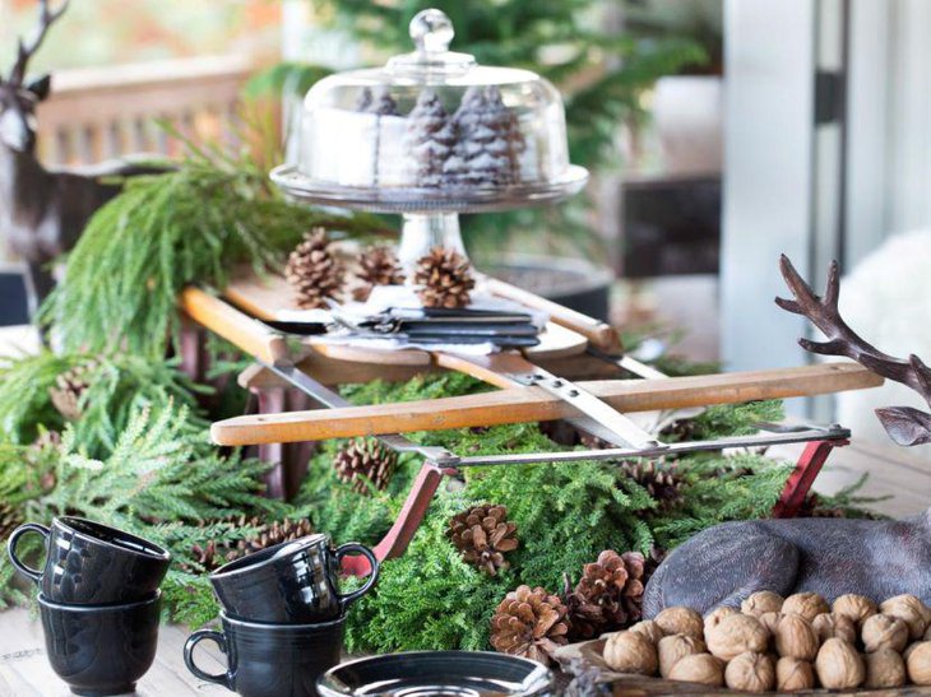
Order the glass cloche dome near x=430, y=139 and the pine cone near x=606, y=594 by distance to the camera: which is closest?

pine cone

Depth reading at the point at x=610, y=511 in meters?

1.81

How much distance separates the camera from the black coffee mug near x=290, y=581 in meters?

1.58

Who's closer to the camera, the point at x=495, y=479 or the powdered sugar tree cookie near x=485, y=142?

point at x=495, y=479

